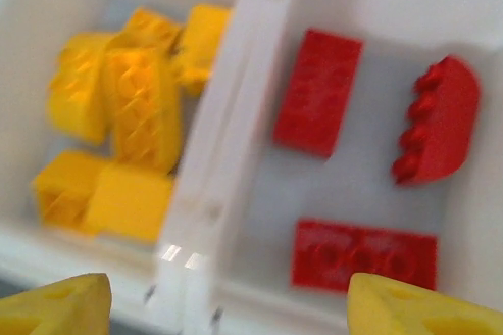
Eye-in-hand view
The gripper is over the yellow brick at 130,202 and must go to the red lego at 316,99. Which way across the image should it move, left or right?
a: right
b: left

a

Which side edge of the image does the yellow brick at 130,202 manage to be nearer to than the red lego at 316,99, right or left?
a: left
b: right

a

